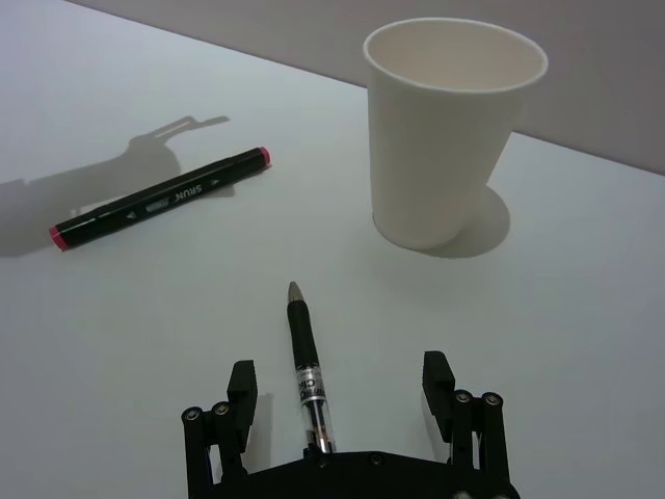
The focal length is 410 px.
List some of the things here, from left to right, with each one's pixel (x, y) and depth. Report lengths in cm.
1. black marker: [139, 206]; 27.6 cm
2. black pen: [315, 411]; 19.0 cm
3. white paper cup: [447, 97]; 17.9 cm

